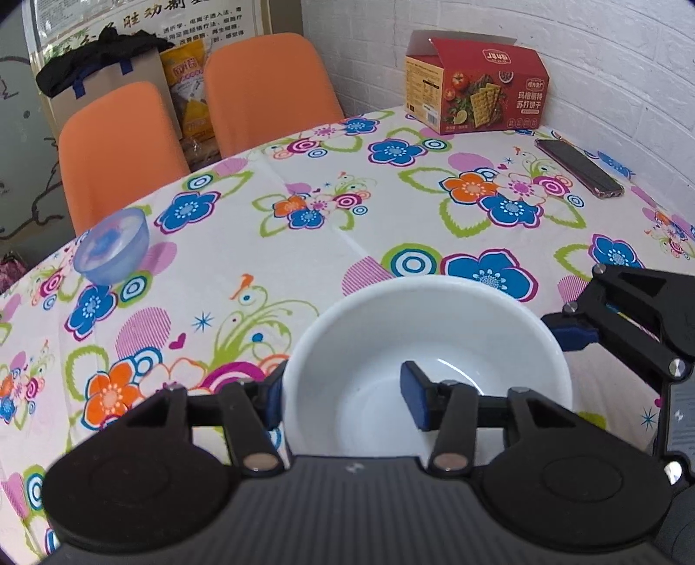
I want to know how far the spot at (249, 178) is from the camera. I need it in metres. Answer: 0.371 metres.
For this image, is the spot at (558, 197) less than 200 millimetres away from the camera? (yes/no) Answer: no
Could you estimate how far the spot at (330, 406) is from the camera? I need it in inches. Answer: 5.0 inches from the camera.
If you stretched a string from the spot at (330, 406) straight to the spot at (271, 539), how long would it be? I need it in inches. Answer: Approximately 3.4 inches.
